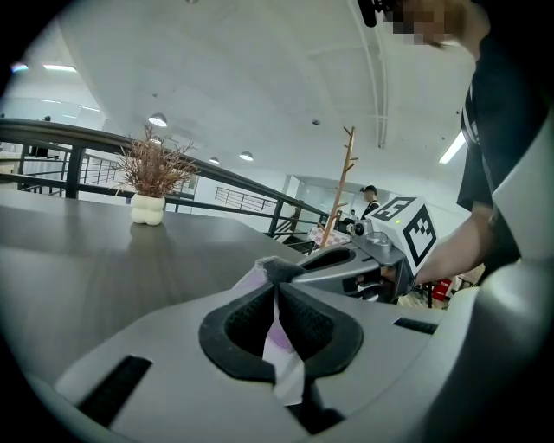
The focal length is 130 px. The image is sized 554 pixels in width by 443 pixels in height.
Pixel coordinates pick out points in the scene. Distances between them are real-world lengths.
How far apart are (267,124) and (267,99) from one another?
1.165 metres

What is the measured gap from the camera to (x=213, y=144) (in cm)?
597.2

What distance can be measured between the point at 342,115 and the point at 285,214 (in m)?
3.292

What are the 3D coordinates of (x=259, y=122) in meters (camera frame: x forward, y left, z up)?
(3.906, 0.607, 3.313)

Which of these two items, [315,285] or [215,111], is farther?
[215,111]

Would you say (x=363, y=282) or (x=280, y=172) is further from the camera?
(x=280, y=172)

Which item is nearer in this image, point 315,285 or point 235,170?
point 315,285

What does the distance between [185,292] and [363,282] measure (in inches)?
9.13

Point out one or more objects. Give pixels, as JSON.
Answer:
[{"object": "pale purple cloth", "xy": [275, 338]}]

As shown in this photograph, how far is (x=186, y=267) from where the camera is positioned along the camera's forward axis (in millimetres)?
200

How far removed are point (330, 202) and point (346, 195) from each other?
0.677m

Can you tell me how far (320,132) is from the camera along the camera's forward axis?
12.079 ft

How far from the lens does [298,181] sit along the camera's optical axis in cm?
558.9

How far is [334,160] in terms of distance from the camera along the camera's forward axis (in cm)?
369.4

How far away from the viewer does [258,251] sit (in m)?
0.394

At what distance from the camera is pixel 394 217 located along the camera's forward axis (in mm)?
131

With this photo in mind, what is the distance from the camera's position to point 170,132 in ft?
13.556

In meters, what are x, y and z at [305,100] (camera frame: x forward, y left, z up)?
(2.553, -0.697, 2.911)
